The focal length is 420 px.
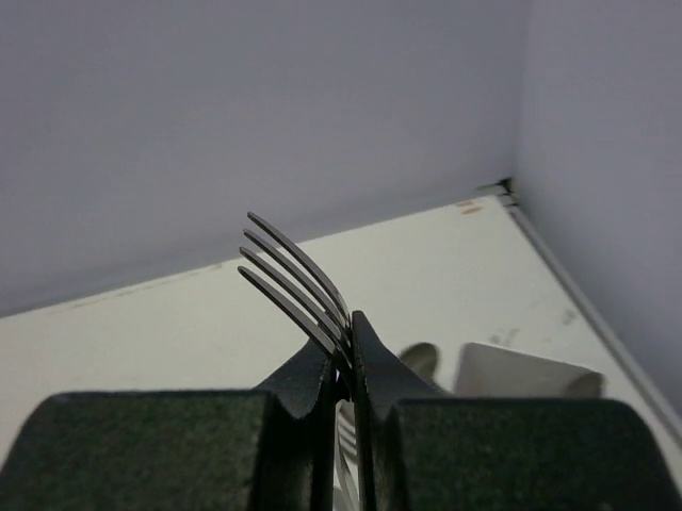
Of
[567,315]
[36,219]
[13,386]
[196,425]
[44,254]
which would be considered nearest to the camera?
[196,425]

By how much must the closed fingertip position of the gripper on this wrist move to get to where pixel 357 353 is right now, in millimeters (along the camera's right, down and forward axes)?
(3, 5, -46)

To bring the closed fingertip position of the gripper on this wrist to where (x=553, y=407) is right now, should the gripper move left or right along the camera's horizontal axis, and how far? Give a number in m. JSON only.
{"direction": "right", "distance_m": 0.018}

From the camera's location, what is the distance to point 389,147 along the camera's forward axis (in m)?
0.61

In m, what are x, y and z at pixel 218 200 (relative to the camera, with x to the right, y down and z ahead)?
(-0.196, -0.092, 0.629)

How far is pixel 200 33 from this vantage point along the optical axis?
0.48 meters

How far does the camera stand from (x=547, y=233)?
0.59 m

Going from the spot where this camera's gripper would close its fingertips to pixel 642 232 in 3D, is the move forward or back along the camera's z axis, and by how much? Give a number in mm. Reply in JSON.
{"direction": "forward", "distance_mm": 270}

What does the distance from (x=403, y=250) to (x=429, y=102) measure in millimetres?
208

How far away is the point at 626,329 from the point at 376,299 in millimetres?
287

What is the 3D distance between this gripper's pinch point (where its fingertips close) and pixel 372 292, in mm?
406

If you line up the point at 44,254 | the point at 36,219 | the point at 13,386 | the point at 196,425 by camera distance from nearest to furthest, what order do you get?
the point at 196,425 → the point at 13,386 → the point at 36,219 → the point at 44,254

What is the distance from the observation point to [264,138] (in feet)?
1.89

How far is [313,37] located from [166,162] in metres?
0.26

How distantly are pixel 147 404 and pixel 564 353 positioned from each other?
0.48 metres

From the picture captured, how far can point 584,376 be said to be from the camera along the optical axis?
0.951ft

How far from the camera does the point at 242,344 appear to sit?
0.53m

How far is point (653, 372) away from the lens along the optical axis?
43.3cm

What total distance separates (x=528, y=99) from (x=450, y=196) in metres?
0.18

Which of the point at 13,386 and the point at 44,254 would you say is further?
the point at 44,254

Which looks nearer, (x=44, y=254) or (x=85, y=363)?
(x=85, y=363)

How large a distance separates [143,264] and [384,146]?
429 mm

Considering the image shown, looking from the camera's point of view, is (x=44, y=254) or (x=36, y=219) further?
(x=44, y=254)

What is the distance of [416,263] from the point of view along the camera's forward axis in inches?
22.63

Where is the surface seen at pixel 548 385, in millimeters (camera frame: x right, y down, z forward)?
(148, 92, 309)

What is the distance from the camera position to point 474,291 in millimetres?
522

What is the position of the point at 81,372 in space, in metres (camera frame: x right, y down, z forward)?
(-0.355, 0.146, 0.550)
